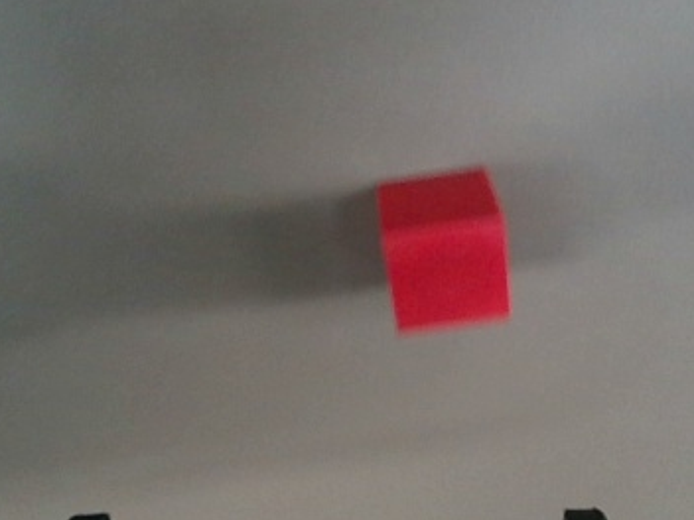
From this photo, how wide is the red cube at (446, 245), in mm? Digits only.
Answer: 35
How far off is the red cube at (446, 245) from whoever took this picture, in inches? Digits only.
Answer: 8.7
